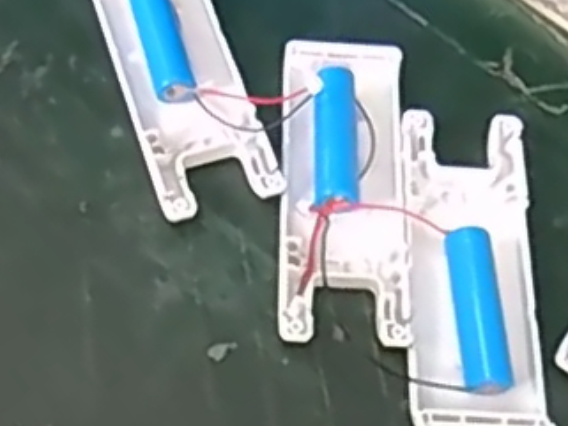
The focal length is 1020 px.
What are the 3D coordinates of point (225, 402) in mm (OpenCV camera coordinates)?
(-17, 56, 303)

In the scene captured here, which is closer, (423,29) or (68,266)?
(68,266)

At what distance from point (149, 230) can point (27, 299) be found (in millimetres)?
43

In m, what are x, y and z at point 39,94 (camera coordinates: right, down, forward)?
(-0.082, -0.040, 0.339)

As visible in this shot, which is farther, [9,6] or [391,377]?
[9,6]

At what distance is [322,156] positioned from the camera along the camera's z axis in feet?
1.061

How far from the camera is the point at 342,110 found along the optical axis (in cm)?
33.3

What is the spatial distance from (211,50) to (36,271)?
9.6 centimetres

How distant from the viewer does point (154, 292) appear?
0.313m

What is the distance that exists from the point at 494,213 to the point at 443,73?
5.4cm

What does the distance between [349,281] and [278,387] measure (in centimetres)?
3.9

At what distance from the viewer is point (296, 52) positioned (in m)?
0.341

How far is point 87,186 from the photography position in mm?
326

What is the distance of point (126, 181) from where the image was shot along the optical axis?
12.92 inches

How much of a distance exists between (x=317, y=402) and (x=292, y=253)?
4.5 cm

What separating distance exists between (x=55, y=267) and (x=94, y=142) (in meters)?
0.046

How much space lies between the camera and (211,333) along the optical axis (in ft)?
1.014

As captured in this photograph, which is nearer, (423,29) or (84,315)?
(84,315)

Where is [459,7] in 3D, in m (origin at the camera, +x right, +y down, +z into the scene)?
(0.063, -0.074, 0.368)

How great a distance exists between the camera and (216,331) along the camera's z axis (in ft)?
1.016

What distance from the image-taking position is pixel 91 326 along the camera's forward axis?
1.006ft
